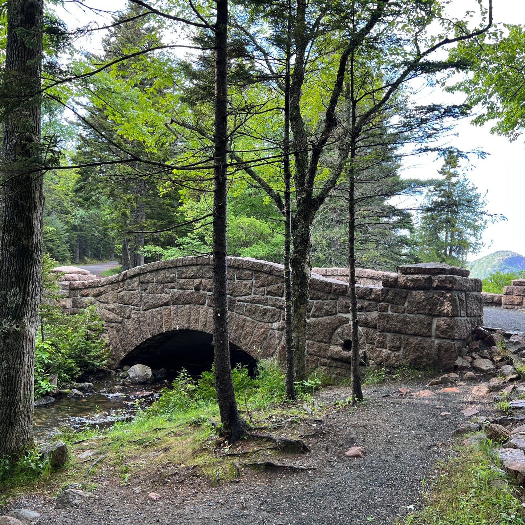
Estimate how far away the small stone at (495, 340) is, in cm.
587.5
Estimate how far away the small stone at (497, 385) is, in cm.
449.2
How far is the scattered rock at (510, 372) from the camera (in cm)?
474.6
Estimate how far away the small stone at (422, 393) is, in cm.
480.9
